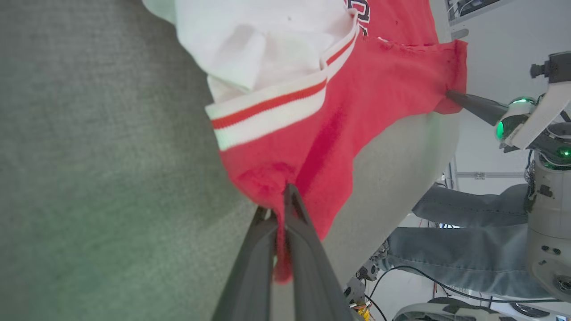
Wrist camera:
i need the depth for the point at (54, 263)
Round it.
About 9 centimetres
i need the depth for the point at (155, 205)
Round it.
About 12 centimetres
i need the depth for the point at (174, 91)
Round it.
About 13 centimetres
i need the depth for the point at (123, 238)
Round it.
About 11 centimetres
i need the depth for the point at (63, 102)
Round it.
About 10 centimetres
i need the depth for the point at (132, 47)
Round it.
About 12 centimetres
